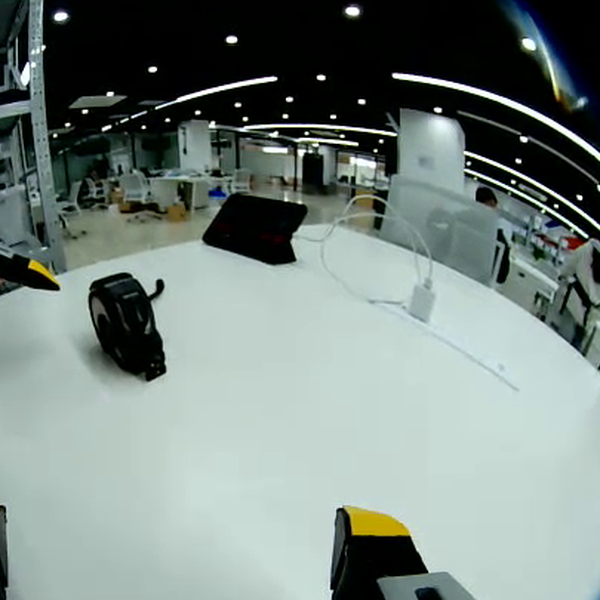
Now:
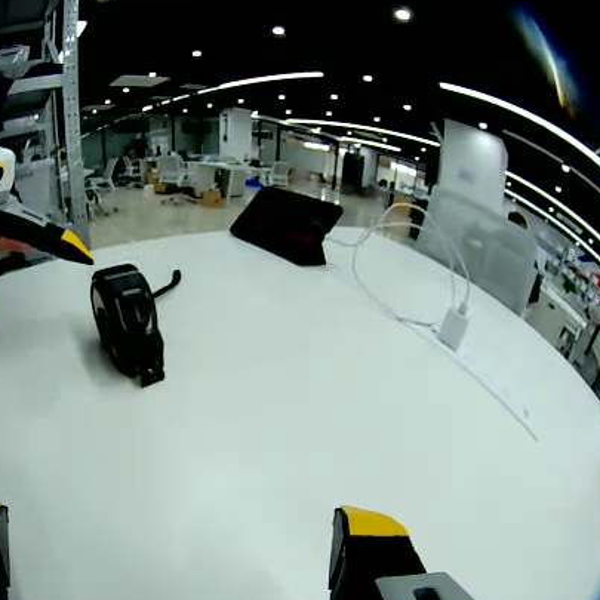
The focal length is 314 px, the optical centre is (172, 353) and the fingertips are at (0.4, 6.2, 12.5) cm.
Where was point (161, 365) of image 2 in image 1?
[162, 359]
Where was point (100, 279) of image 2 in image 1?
[99, 287]
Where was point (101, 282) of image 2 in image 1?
[101, 290]
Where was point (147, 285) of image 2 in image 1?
[143, 289]
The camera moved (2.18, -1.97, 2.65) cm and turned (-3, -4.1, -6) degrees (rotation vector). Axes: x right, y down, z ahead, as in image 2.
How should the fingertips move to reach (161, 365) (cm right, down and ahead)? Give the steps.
Match in image 1: (162, 359)
Lens distortion: small
With the camera's turn undone = (162, 359) rotated by (3, 4.1, 6) degrees = (185, 343)
Parallax in x = 185 − 161 = 24 px
Pixels from centre = 185 − 172 = 13 px
Depth = (focal length × move right − pixels from centre × move ahead) / parallax = (314 × 2.18 − 13 × 2.65) / 24 = (684.52 − 34.45) / 24 = 650.07 / 24 = 27.1 cm
Right of the camera = (x − centre x) × depth / focal length = (161 − 172) × 27.1 / 314 = -0.9 cm
Down from the camera = (y − centre y) × depth / focal length = (365 − 353) × 27.1 / 314 = 1.0 cm
Offset = (right, down, depth) − fingertips = (-0.9, 1.0, 27.1) − (0.4, 6.2, 12.5) = (-1.3, -5.2, 14.6) cm
Would the fingertips close on that exact spot? no
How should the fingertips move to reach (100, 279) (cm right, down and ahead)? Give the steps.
Match in image 1: (99, 287)
Lens distortion: small
With the camera's turn undone = (99, 287) rotated by (3, 4.1, 6) degrees = (130, 265)
Parallax in x = 130 − 100 = 30 px
Pixels from centre = 130 − 172 = -42 px
Depth = (focal length × move right − pixels from centre × move ahead) / parallax = (314 × 2.18 − (-42) × 2.65) / 30 = (684.52 − (-111.3)) / 30 = 795.82 / 30 = 26.5 cm
Right of the camera ≈ -6.4 cm
Down from the camera ≈ -6.6 cm
Offset = (right, down, depth) − fingertips = (-6.4, -6.6, 26.5) − (0.4, 6.2, 12.5) = (-6.8, -12.8, 14.0) cm
Would the fingertips close on that exact spot? no
